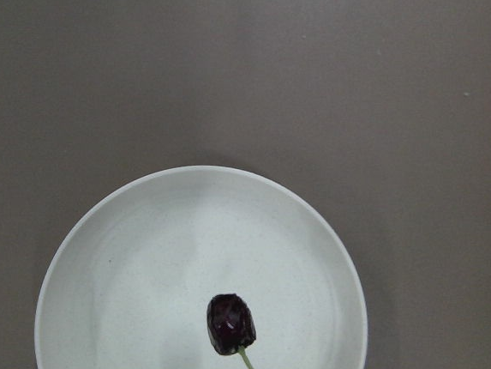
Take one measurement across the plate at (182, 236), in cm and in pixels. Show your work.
True size ≈ 18.7 cm
Opposite edges: (44, 281), (358, 281)
Apparent size = 358 - 44 = 314 px
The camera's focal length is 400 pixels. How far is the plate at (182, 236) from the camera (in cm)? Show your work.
Depth = focal length · true size / apparent size = 400 · 18.7 / 314 = 23.8 cm
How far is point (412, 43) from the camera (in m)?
0.28
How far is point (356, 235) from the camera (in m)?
0.27
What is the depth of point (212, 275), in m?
0.26
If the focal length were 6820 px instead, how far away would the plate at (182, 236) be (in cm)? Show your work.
Depth = focal length · true size / apparent size = 6820 · 18.7 / 314 = 406.2 cm
